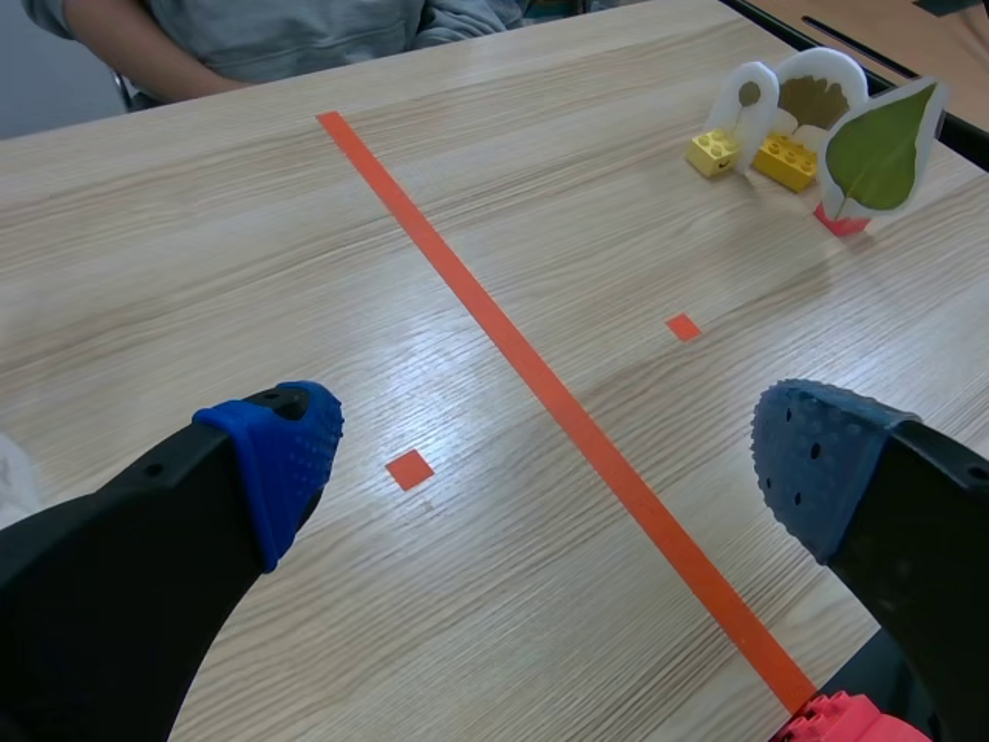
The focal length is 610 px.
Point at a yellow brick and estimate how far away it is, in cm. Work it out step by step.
Pixel: (781, 161)
Opposite edges: (777, 180), (798, 142)
Size in the image = sqrt((798 - 777)^2 + (180 - 142)^2) = 43 px
Real size: about 3.7 cm
Depth = focal length * real size / size in the image = 610 * 3.7 / 43 = 52.5 cm
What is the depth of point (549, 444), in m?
0.357
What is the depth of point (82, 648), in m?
0.065
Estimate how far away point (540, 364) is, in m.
0.387
